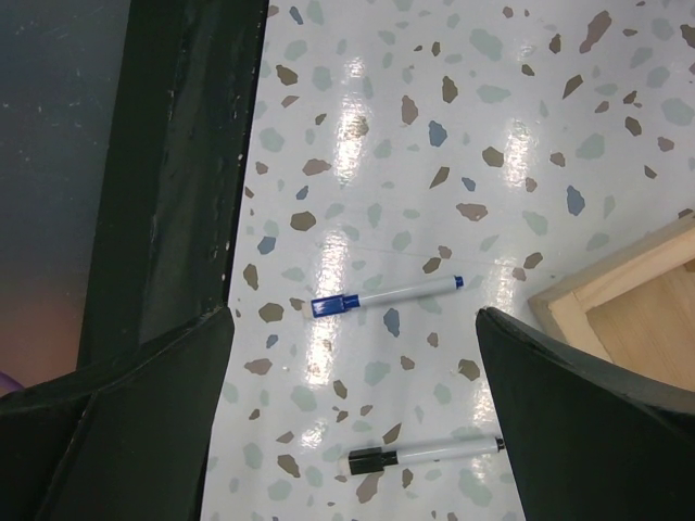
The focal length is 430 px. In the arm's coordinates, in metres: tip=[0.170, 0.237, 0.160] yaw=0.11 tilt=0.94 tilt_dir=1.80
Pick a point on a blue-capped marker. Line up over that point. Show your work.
Blue-capped marker: pixel (380, 296)
Spot straight below the gripper: (387, 304)
Gap right in the picture ≈ -0.004 m
Gap up in the picture ≈ 0.006 m
Picture right, in the arm's axes = (cos(yaw), sin(yaw)) = (cos(0.11), sin(0.11)) = (0.994, 0.110)
Picture up, in the arm's axes = (-sin(yaw), cos(yaw)) = (-0.110, 0.994)
Move = gap right * picture right + gap up * picture up = -0.004 * (0.994, 0.110) + 0.006 * (-0.110, 0.994) = (-0.005, 0.006) m
Goal = tip + move = (0.170, 0.237) + (-0.005, 0.006) = (0.165, 0.243) m
Length of the move = sqrt((-0.005)^2 + 0.006^2) = 0.008 m
Lined up already (within 0.02 m)? 0.008 < 0.02, so yes
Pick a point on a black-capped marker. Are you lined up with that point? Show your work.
Black-capped marker: pixel (429, 449)
Spot straight below the gripper: (387, 304)
Gap right in the picture ≈ 0.029 m
Gap up in the picture ≈ -0.100 m
Picture right, in the arm's axes = (cos(yaw), sin(yaw)) = (cos(0.11), sin(0.11)) = (0.994, 0.110)
Picture up, in the arm's axes = (-sin(yaw), cos(yaw)) = (-0.110, 0.994)
Move = gap right * picture right + gap up * picture up = 0.029 * (0.994, 0.110) + (-0.100) * (-0.110, 0.994) = (0.040, -0.096) m
Goal = tip + move = (0.170, 0.237) + (0.040, -0.096) = (0.210, 0.141) m
Length of the move = sqrt(0.040^2 + (-0.096)^2) = 0.104 m
Lined up (within 0.02 m)? 0.104 >= 0.02, so no
